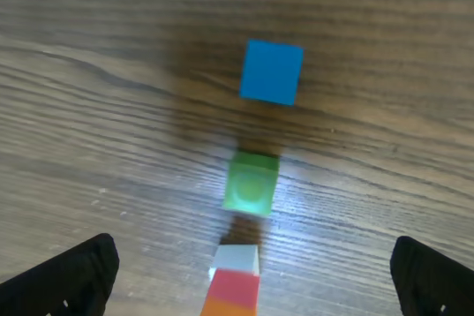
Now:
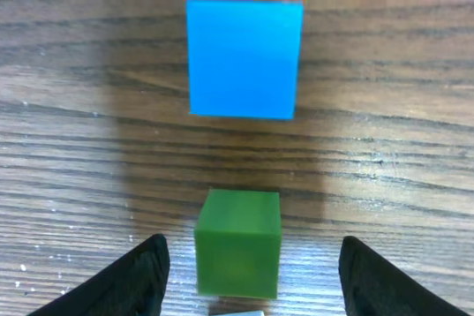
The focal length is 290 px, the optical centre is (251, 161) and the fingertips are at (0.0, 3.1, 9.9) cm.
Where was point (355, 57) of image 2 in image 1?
[334, 81]
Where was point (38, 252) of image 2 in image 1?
[116, 180]
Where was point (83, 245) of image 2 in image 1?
[145, 179]
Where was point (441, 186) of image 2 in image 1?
[381, 168]
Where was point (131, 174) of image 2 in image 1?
[190, 134]
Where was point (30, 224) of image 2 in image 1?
[116, 160]
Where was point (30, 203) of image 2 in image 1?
[120, 145]
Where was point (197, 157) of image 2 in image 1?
[233, 129]
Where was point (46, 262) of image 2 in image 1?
[119, 189]
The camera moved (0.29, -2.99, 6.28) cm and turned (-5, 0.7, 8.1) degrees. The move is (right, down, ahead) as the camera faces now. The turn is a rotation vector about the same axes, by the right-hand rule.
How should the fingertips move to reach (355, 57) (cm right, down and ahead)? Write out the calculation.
Match in image 1: (334, 81)
Lens distortion: small
Without the rotation = (334, 81) rotated by (5, -0.7, -8.1) degrees = (318, 42)
Shift in x = 318 - 355 = -37 px
Pixels from centre = 318 - 251 = 67 px
Depth = (focal length * move right - pixels from centre * move ahead) / shift = (290 * 0.29 - 67 * 6.28) / (-37) = (84.1 - 420.76) / (-37) = -336.66 / (-37) = 9.1 cm
Right of the camera = (x - centre x) * depth / focal length = (355 - 251) * 9.1 / 290 = 3.3 cm
Down from the camera = (y - centre y) * depth / focal length = (57 - 161) * 9.1 / 290 = -3.3 cm
From the fingertips = (right, down, depth) - fingertips = (3.3, -3.3, 9.1) - (0.0, 3.1, 9.9) = (3.3, -6.4, -0.8) cm
Between the fingers? no
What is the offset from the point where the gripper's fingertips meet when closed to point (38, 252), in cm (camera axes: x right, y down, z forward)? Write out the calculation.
Match in image 1: (116, 180)
Lens distortion: small
Without the rotation = (116, 180) rotated by (5, -0.7, -8.1) degrees = (115, 174)
Shift in y = 174 - 252 = -78 px
Pixels from centre = 174 - 161 = 13 px
Depth = (focal length * move down - pixels from centre * move ahead) / shift = (290 * (-2.99) - 13 * 6.28) / (-78) = (-867.1 - 81.64) / (-78) = -948.74 / (-78) = 12.2 cm
Right of the camera ≈ -9.1 cm
Down from the camera ≈ 3.9 cm
From the fingertips = (right, down, depth) - fingertips = (-9.1, 3.9, 12.2) - (0.0, 3.1, 9.9) = (-9.1, 0.8, 2.3) cm
Between the fingers? no
